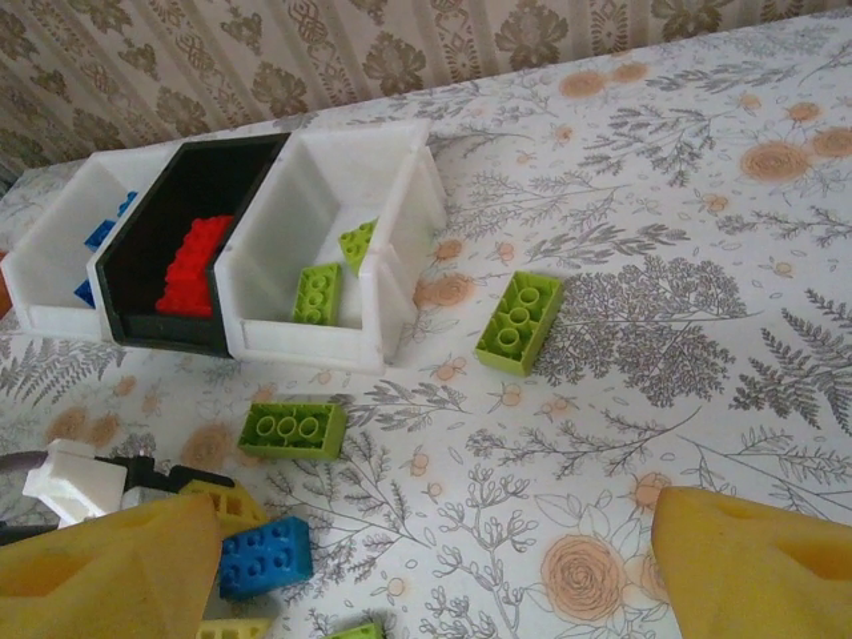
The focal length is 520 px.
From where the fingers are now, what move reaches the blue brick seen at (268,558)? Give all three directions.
That's 9.0 centimetres left, 17.0 centimetres down and 13.5 centimetres forward.
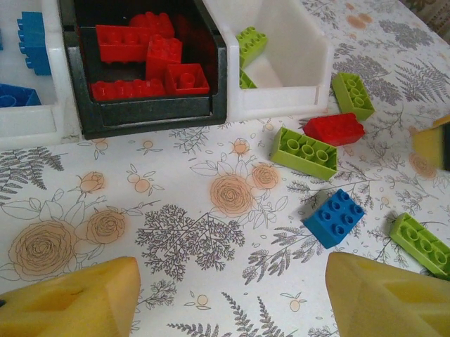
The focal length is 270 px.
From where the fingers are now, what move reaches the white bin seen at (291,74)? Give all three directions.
That's 7.3 centimetres right, 3.2 centimetres up and 27.3 centimetres forward.
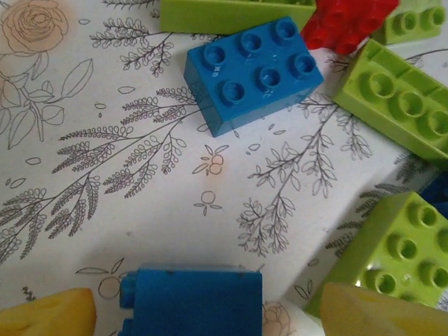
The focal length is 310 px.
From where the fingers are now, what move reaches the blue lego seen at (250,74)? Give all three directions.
That's 1.7 centimetres right, 6.0 centimetres up and 5.8 centimetres forward.
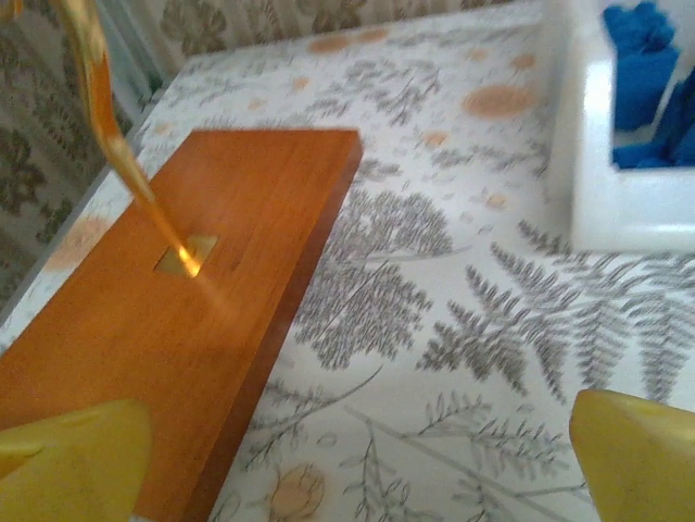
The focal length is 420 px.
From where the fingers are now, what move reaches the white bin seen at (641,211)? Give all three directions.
That's 10.2 centimetres right, 2.2 centimetres up and 7.4 centimetres forward.
